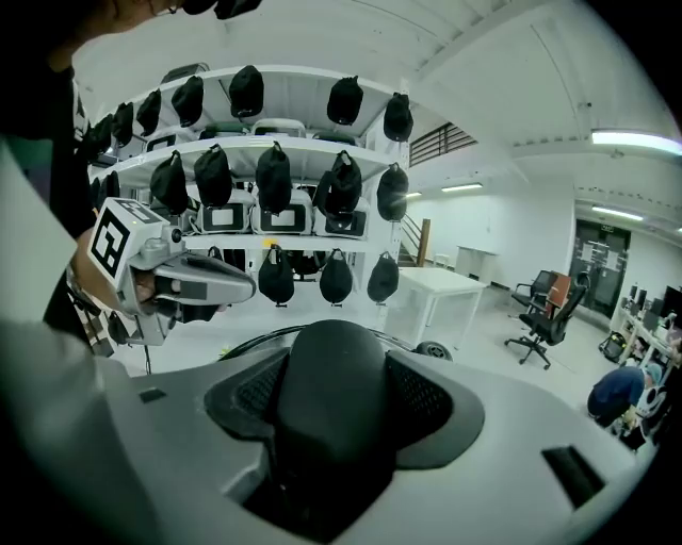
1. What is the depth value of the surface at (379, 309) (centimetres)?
87.5 centimetres
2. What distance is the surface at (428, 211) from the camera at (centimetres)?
455.7 centimetres
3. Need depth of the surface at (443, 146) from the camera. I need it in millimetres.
2857 millimetres
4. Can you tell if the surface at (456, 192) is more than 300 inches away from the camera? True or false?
False
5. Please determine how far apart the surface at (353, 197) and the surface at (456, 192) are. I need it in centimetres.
483.2 centimetres
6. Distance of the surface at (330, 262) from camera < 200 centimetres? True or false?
True
